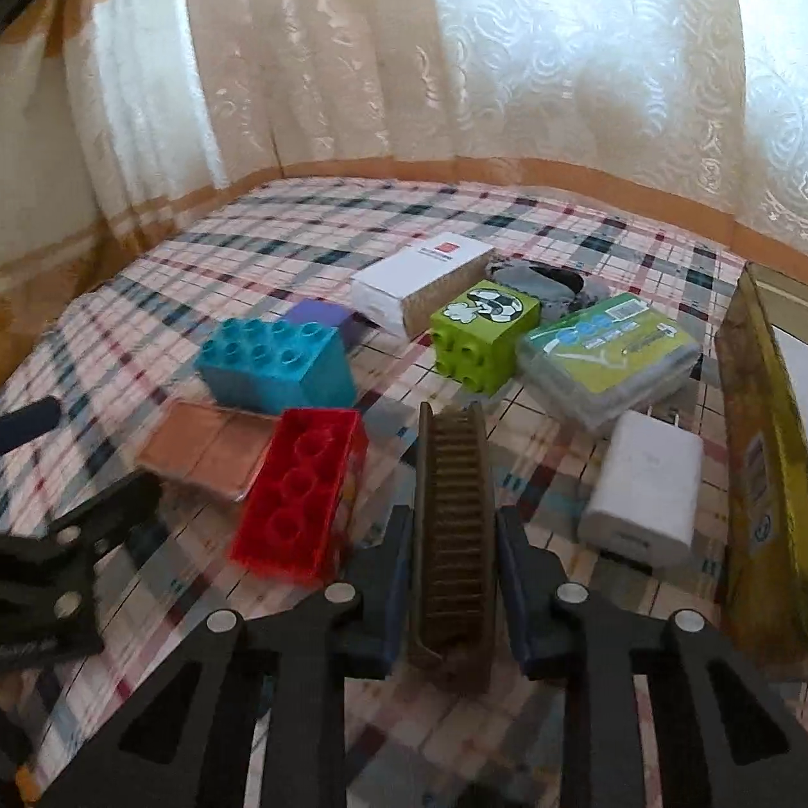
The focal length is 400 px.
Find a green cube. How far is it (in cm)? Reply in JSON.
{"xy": [477, 331], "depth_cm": 15.5}
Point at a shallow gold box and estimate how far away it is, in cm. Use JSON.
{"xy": [780, 513], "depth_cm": 8.6}
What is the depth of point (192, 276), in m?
0.29
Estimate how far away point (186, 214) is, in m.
0.56
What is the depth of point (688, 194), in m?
0.26
